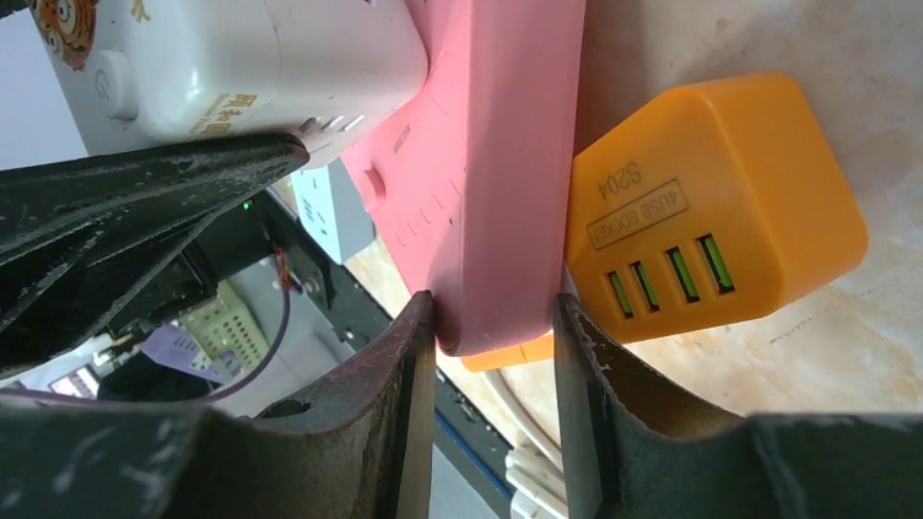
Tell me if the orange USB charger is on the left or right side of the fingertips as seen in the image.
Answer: right
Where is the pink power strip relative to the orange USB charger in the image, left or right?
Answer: left
